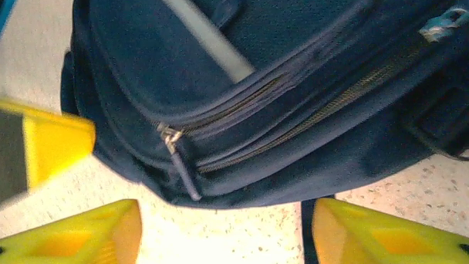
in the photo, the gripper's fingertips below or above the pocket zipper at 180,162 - below
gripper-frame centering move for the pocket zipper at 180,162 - left: 2.4 centimetres, then down: 2.4 centimetres
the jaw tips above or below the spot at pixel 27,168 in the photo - below
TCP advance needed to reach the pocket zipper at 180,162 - 5.8 centimetres
